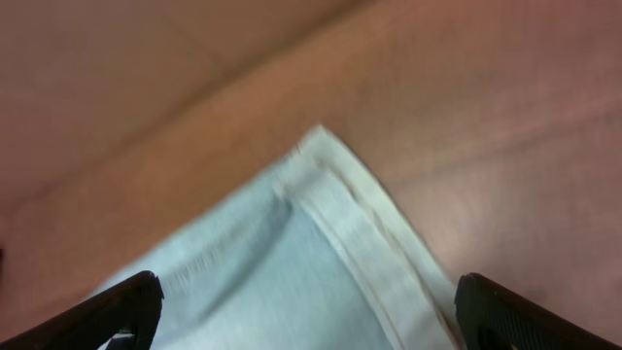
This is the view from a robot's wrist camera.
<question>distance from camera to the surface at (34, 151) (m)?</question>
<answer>Its depth is about 0.347 meters.</answer>
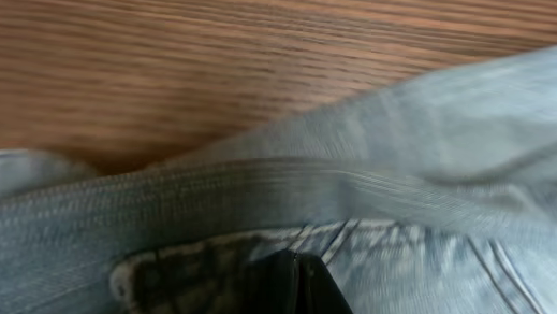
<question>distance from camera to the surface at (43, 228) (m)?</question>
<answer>Its depth is about 0.135 meters.</answer>
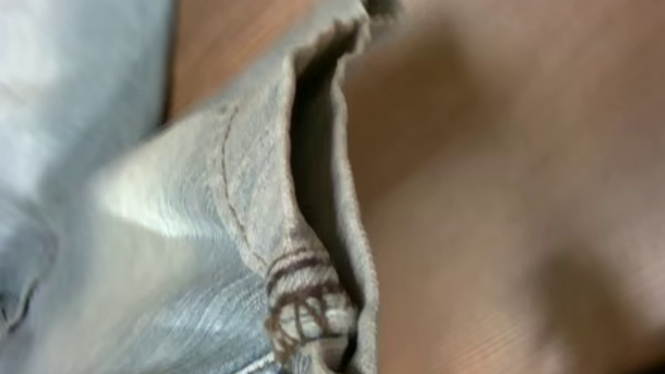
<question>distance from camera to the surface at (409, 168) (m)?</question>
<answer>Its depth is about 0.327 meters.</answer>
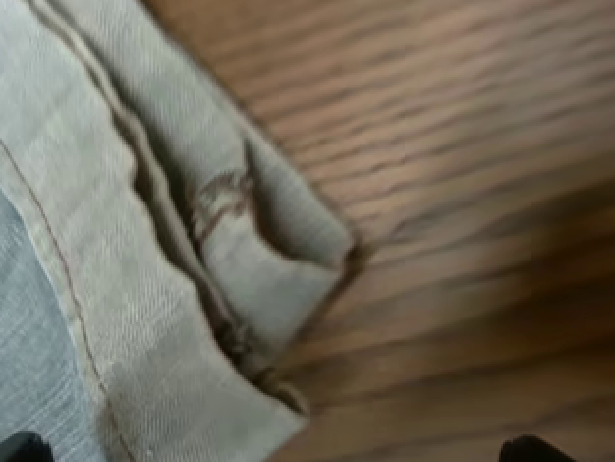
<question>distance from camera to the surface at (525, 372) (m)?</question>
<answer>Its depth is about 0.124 meters.</answer>
